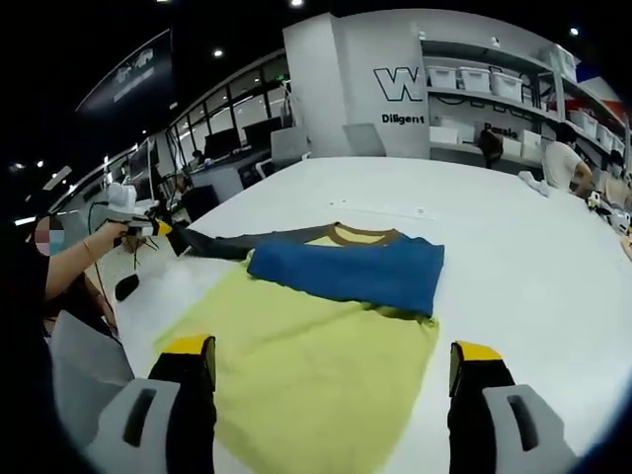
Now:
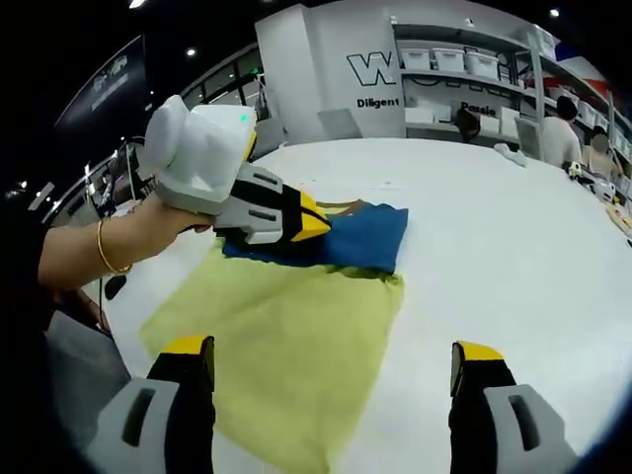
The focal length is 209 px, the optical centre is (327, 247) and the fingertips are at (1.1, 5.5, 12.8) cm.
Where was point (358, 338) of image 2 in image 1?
[393, 380]
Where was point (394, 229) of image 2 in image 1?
[431, 268]
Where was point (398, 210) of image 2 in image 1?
[434, 246]
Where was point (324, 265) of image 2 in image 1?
[360, 301]
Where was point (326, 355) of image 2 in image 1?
[360, 395]
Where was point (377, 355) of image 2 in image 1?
[411, 396]
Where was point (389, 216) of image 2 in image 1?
[425, 252]
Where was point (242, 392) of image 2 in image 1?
[268, 425]
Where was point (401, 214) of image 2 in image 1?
[437, 251]
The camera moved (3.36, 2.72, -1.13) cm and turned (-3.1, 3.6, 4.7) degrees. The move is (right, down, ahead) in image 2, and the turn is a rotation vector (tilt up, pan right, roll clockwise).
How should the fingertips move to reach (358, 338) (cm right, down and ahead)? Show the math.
In image 1: (393, 380)
Lens distortion: too large to triangulate
Depth ≈ 19.4 cm
Right of the camera ≈ 3.2 cm
Down from the camera ≈ 9.1 cm
From the fingertips = (right, down, depth) - fingertips = (3.2, 9.1, 19.4) - (1.1, 5.5, 12.8) = (2.1, 3.6, 6.6) cm
Between the fingers? no
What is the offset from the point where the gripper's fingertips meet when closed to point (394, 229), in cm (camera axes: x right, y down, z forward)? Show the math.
In image 1: (431, 268)
Lens distortion: too large to triangulate
Depth ≈ 28.9 cm
Right of the camera ≈ 9.6 cm
Down from the camera ≈ -2.6 cm
From the fingertips = (right, down, depth) - fingertips = (9.6, -2.6, 28.9) - (1.1, 5.5, 12.8) = (8.5, -8.1, 16.1) cm
Between the fingers? no
